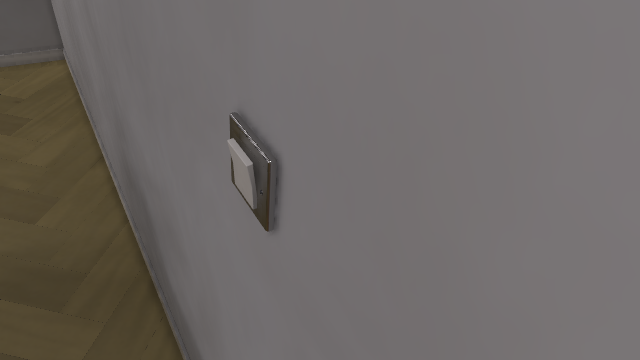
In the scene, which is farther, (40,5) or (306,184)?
(40,5)

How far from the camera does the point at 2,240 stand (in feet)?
5.90

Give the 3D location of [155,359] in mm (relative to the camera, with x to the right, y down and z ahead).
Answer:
(-559, 610, 1478)

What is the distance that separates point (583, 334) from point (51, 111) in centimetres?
296.0

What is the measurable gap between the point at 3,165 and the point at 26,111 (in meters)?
0.52

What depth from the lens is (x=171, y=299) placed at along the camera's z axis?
4.631ft

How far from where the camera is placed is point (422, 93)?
0.664 ft

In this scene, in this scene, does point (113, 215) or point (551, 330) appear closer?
point (551, 330)

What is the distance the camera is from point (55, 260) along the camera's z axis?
1.75 m

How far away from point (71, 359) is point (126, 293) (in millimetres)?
284

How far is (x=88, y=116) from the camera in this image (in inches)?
98.28

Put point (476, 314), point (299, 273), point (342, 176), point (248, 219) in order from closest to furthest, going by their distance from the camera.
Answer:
point (476, 314) → point (342, 176) → point (299, 273) → point (248, 219)

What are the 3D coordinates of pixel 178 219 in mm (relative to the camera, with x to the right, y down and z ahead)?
(-285, 80, 877)

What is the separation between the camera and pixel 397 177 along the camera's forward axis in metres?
0.23

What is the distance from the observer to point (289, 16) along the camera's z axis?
0.29m

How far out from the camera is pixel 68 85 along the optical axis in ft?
9.20

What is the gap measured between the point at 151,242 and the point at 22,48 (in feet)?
7.54

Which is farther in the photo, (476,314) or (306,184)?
(306,184)

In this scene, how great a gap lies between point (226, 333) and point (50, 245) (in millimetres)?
1407

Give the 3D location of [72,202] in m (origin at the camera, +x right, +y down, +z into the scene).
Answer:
(-1.141, 0.104, 2.006)

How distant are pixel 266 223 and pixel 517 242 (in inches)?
10.43

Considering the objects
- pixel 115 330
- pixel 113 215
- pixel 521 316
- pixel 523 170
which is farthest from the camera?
pixel 113 215

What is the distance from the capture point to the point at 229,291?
65.8 centimetres
